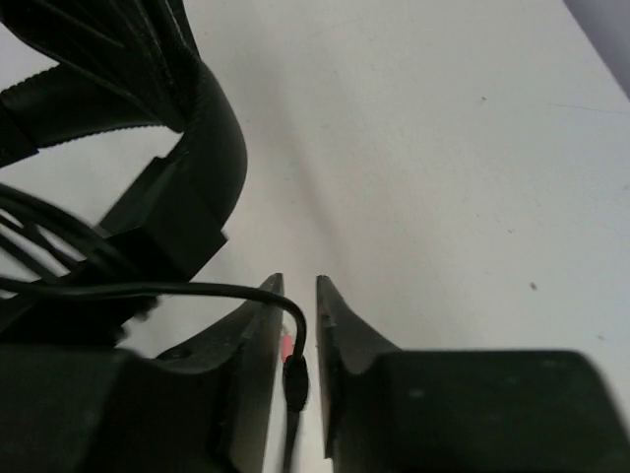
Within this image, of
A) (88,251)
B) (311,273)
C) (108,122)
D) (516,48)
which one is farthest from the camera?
(516,48)

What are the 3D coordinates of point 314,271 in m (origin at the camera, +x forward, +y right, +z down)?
(0.347, -0.001, 0.026)

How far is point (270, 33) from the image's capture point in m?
0.423

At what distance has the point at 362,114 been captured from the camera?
1.314ft

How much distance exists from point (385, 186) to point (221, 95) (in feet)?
0.902

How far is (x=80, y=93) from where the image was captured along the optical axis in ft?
0.586

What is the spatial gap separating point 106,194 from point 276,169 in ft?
0.517

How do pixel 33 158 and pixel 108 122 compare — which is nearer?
pixel 108 122

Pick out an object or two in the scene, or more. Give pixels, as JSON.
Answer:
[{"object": "cord", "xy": [177, 287]}]

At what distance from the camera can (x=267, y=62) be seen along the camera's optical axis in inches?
16.17

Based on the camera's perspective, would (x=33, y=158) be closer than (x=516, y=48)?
Yes

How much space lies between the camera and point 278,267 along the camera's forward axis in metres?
0.345

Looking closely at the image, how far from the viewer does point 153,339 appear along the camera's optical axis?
0.318 metres

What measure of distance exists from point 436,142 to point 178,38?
0.304 m

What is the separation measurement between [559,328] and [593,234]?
0.107 meters

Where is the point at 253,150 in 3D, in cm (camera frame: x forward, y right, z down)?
(37.8, -6.1, -9.0)

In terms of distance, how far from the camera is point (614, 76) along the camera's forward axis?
451 mm

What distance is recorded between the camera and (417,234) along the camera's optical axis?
0.366 metres
